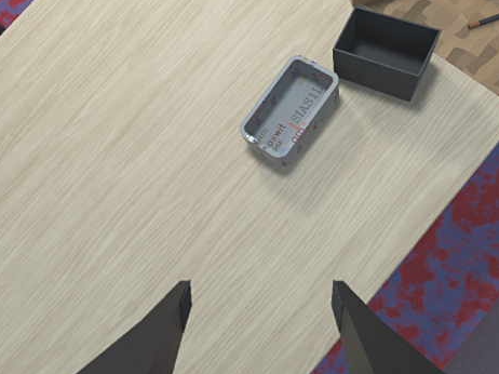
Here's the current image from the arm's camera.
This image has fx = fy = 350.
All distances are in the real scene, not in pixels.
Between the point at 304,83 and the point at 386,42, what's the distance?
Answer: roughly 5.1 inches
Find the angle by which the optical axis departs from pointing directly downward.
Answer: roughly 21°
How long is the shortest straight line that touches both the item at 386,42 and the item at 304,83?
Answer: roughly 0.6 inches
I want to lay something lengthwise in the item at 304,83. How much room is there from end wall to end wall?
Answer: roughly 5.1 inches
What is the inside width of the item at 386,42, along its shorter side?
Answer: roughly 2.6 inches
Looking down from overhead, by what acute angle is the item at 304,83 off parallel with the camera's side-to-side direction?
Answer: roughly 52°
